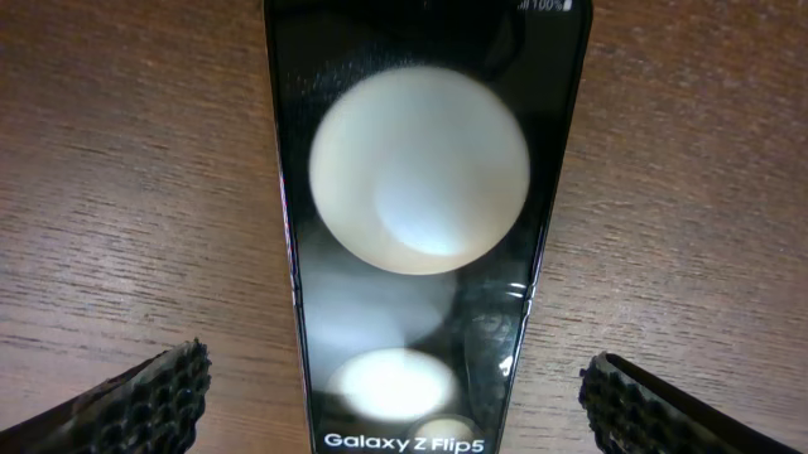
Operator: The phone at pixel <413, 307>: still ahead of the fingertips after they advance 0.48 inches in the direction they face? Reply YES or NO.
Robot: YES
